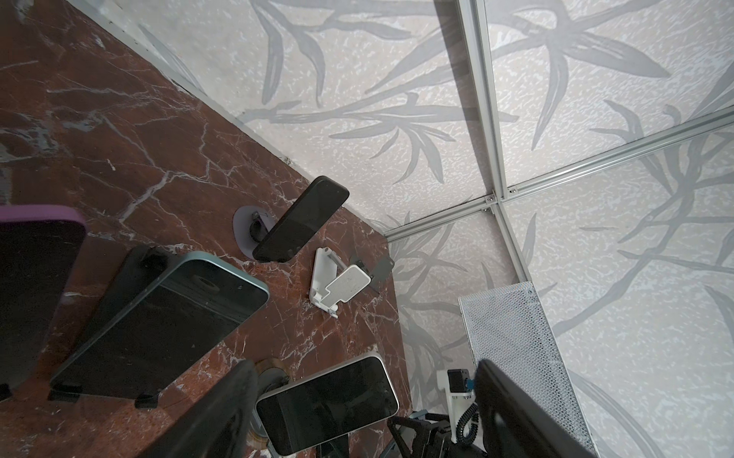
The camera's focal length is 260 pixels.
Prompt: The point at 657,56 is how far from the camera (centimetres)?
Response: 46.3

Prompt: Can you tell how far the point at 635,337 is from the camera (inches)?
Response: 22.4

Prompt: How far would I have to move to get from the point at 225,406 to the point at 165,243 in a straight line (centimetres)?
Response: 28.3

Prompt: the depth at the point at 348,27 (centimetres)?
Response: 37.0

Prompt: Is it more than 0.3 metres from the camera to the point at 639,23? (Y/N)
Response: Y

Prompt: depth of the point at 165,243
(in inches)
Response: 11.3

